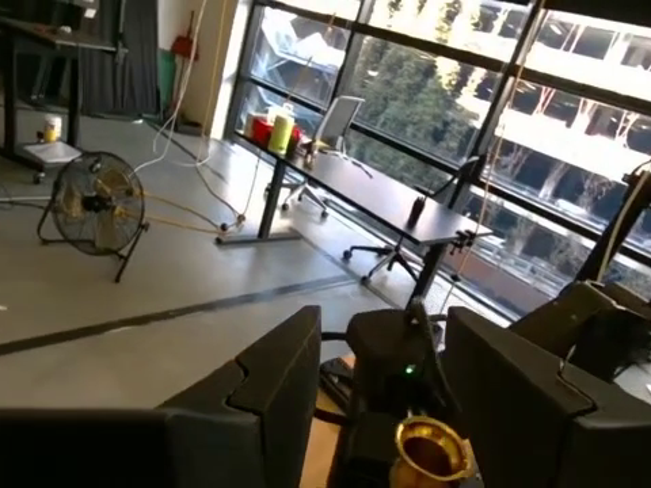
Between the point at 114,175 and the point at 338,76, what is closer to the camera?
the point at 114,175

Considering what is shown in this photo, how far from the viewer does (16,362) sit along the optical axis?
1710 mm

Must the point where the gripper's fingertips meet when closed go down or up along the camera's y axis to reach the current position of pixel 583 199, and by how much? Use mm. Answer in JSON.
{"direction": "up", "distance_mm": 333}

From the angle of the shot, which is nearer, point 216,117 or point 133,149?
point 133,149

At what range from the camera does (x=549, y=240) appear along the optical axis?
316.8 cm

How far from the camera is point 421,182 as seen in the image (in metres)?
3.729

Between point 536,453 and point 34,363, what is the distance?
6.806 feet

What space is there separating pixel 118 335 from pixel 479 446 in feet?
7.192

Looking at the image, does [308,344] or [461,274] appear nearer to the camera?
[308,344]

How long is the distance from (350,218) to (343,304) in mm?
1498

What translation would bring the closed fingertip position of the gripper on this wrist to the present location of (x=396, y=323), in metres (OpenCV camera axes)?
(0.045, 0.046, 0.254)

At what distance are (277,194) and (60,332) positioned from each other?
66.93 inches

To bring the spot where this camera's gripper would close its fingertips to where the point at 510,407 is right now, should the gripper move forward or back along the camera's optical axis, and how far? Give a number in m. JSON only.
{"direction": "back", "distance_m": 0.038}

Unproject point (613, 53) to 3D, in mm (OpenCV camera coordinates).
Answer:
(1902, -1258, 2808)

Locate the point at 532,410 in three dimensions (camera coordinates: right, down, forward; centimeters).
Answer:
(3.1, 2.5, 6.5)

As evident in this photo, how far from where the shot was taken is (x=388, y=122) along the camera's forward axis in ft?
12.801

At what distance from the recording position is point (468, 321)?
3.62 inches

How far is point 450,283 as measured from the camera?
3376mm

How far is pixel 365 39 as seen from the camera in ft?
13.086

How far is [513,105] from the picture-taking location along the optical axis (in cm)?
325.4

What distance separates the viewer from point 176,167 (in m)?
4.205

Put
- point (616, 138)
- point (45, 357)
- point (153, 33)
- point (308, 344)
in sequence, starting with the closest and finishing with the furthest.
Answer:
point (308, 344), point (45, 357), point (616, 138), point (153, 33)

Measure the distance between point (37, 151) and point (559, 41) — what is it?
148.37 inches

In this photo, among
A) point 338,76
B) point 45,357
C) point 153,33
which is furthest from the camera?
point 153,33

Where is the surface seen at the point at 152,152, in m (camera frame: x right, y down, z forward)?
(-1.692, -0.897, 4.364)

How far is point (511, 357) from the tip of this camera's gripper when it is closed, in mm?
39

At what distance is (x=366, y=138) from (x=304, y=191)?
0.829 m
